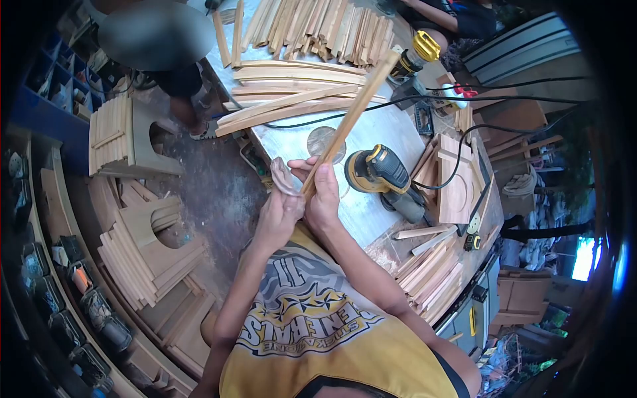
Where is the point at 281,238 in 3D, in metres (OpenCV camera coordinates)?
(-0.052, 0.053, 0.359)

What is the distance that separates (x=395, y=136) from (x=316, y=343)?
610 millimetres

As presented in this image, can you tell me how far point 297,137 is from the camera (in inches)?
20.34

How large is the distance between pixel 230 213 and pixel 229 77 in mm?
948

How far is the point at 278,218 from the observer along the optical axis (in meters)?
0.354

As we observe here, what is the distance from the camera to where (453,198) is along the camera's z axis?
0.499 m

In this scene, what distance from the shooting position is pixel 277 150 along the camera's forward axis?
0.506 metres

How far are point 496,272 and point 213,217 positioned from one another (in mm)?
1787

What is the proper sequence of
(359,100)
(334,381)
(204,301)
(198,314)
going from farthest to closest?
(204,301) > (198,314) > (359,100) > (334,381)

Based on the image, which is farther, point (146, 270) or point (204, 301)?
point (204, 301)

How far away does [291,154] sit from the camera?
0.512 metres

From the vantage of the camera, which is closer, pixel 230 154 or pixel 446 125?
pixel 446 125

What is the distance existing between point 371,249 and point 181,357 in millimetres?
1059

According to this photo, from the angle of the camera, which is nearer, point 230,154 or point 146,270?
point 146,270

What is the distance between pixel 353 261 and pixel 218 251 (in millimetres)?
1104

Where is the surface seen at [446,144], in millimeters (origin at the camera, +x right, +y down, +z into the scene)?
(389, -185, 470)

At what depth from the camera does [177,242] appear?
1.137 meters

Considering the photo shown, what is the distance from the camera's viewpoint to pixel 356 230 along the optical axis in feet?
1.871

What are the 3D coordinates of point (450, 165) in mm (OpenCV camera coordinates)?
(404, -127, 478)

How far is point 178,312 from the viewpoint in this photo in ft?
3.070

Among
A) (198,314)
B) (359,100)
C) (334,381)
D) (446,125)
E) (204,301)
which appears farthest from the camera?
(204,301)

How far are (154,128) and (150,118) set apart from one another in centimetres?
39.7

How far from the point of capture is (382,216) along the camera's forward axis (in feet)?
1.909
